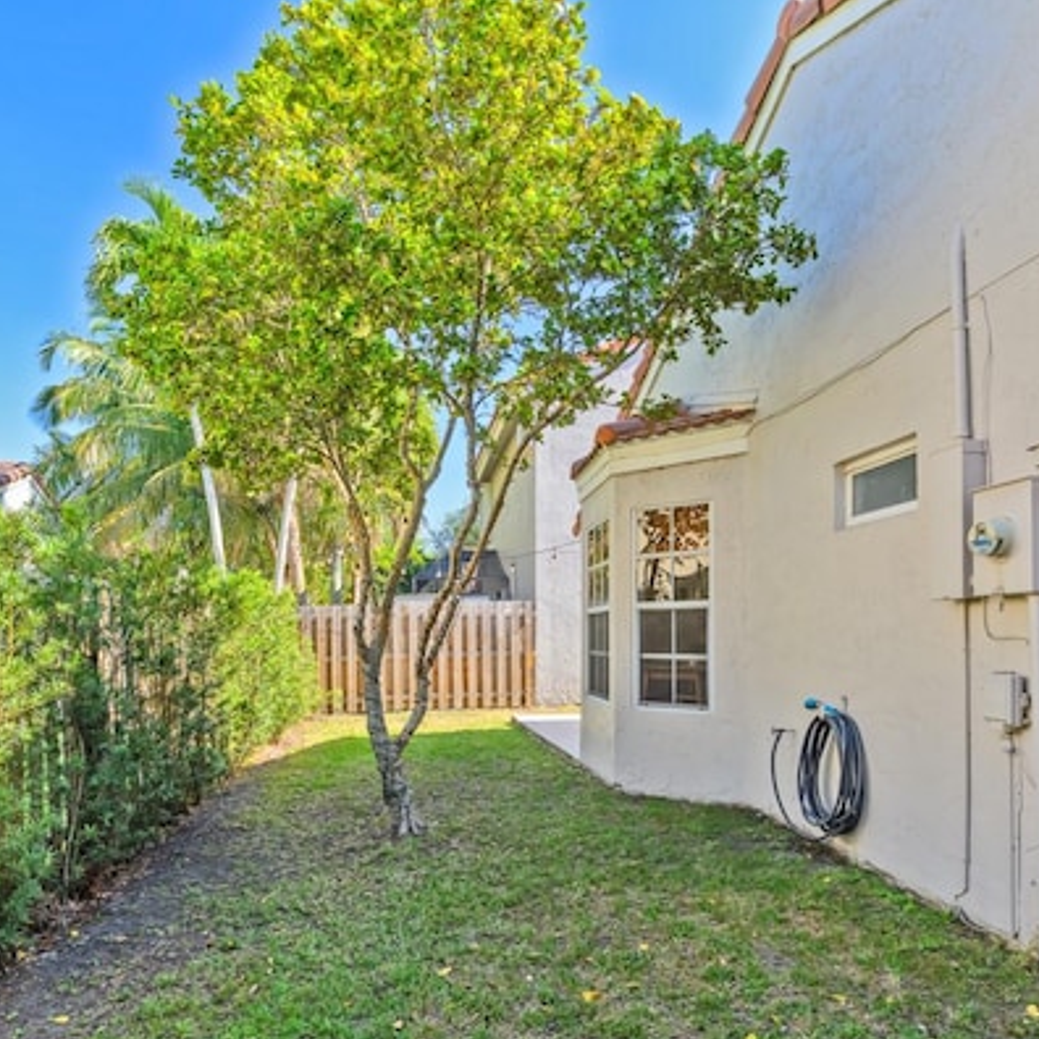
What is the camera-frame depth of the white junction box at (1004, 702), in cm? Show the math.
Opposite edges: (1007, 670), (1007, 734)
Real size across the view ≈ 29.4 cm
Apparent size = 734 - 670 = 64 px
Focal length ≈ 840 px
Depth = focal length × real size / apparent size = 840 × 29.4 / 64 = 385.9 cm
